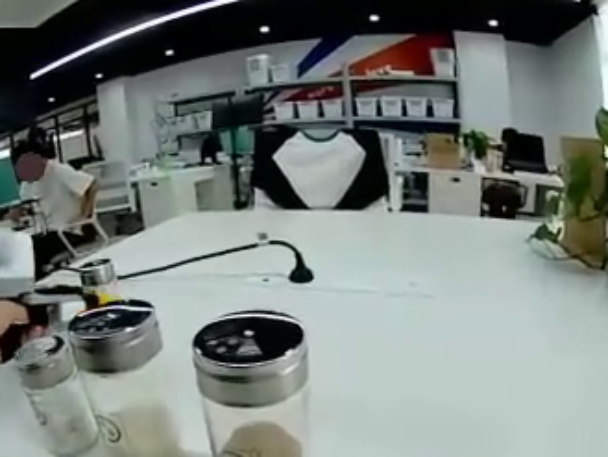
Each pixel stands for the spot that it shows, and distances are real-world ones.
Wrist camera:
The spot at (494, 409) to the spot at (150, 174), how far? About 3.58 metres, straight-line.
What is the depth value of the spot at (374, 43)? About 4.89 metres from the camera.
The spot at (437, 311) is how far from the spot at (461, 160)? About 2.56 metres.
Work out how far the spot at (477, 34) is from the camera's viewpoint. Somewhere near 4.28 metres.
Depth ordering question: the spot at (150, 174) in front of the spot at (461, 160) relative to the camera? no
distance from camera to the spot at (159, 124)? 5.71 metres, roughly.
